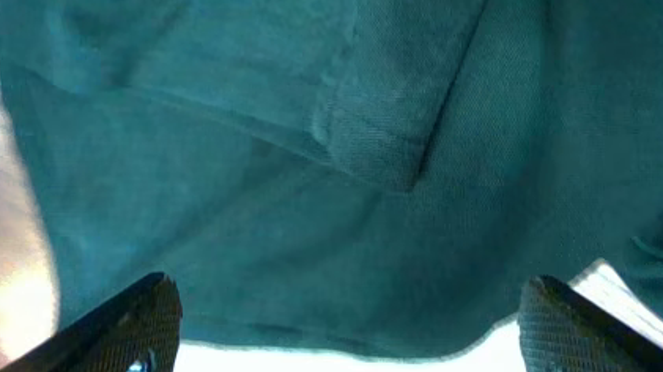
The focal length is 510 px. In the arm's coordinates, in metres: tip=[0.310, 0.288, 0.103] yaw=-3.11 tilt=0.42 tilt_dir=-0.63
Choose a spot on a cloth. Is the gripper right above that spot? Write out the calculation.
Cloth: pixel (421, 60)
Going straight down, the gripper lands at: (442, 162)
Gap right in the picture ≈ -0.009 m
Gap up in the picture ≈ 0.038 m
Picture right, in the arm's axes = (cos(yaw), sin(yaw)) = (cos(-3.11), sin(-3.11)) = (-1.000, -0.032)
Picture up, in the arm's axes = (-sin(yaw), cos(yaw)) = (0.032, -1.000)
Move = gap right · picture right + gap up · picture up = -0.009 · (-1.000, -0.032) + 0.038 · (0.032, -1.000) = (0.010, -0.038) m
New position = tip + move = (0.310, 0.288) + (0.010, -0.038) = (0.320, 0.250) m
Distance to move = √(0.010² + (-0.038)²) = 0.039 m
Lined up (within 0.02 m)? 0.039 ≥ 0.02, so no
